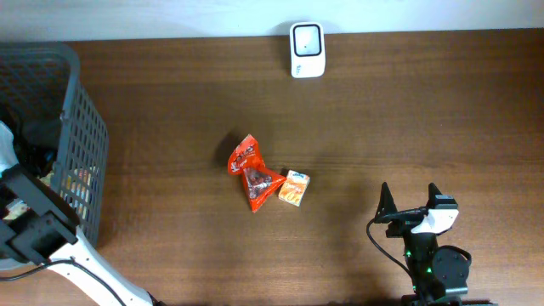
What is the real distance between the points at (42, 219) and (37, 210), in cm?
1.7
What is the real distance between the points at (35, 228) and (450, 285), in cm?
61.6
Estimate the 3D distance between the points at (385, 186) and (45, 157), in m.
0.71
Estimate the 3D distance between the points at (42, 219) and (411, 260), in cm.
60.1
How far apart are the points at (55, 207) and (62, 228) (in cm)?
3.3
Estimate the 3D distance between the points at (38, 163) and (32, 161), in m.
0.02
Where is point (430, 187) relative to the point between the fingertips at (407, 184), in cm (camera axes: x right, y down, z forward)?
4.7, 0.7, 0.4
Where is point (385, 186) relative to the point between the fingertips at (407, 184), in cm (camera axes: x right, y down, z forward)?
-5.0, 0.3, -2.0
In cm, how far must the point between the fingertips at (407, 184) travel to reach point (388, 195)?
6.7
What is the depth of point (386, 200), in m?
0.72
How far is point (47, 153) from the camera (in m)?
0.84
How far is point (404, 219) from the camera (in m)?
0.69
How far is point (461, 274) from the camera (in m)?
0.59
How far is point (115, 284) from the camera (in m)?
0.63
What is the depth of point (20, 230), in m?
0.55
